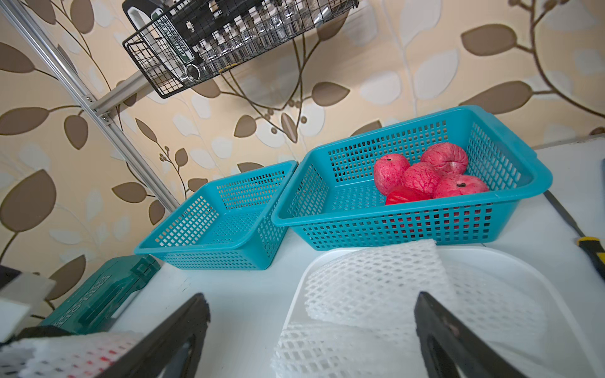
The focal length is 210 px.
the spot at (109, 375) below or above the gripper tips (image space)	below
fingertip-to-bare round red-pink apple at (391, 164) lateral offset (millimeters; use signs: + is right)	156
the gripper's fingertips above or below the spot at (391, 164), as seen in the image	below
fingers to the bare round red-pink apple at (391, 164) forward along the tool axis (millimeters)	310
